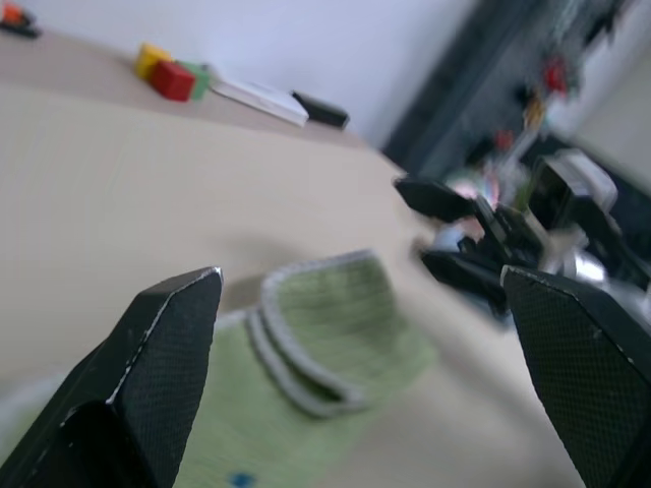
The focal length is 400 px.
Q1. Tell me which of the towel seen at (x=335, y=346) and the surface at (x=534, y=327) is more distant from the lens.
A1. The towel seen at (x=335, y=346).

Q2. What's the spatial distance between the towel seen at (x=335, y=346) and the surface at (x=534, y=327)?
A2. 21.3cm.

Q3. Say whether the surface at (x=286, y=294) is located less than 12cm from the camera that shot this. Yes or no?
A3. No.

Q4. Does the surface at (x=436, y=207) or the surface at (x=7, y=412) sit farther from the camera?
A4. The surface at (x=436, y=207).

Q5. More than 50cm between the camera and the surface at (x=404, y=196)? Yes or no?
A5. No.

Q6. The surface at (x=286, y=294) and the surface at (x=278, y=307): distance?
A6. 1.6cm.

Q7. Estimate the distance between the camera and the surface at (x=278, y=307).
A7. 27.6cm.

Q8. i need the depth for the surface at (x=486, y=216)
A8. 30.8cm.

